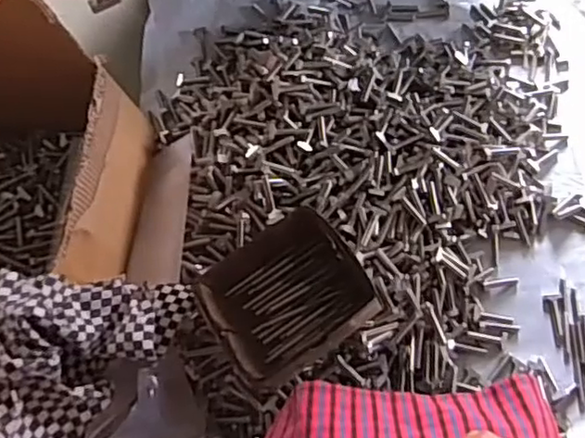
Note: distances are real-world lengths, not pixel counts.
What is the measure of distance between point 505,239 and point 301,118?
0.321m

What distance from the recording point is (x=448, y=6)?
0.948 metres

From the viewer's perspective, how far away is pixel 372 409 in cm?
44.4

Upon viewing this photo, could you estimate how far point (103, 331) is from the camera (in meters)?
0.681

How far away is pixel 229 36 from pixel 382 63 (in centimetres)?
24.9

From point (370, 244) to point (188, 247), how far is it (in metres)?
0.226

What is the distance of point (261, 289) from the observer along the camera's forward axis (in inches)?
28.52

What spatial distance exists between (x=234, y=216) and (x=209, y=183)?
61mm

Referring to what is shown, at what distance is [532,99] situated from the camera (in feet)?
2.813

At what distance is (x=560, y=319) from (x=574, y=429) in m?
0.129

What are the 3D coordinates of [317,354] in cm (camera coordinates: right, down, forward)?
(3.3, 15.1, 71.1)

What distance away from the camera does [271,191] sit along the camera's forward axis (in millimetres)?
781

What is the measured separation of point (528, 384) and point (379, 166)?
382mm

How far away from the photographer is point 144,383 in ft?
2.117

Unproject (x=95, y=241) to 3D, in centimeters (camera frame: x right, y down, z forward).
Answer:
(-21.8, 2.2, 75.7)

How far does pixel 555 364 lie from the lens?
2.414 ft

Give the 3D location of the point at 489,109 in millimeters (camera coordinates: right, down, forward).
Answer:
(282, -157, 827)

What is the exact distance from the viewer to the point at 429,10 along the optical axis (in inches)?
37.36
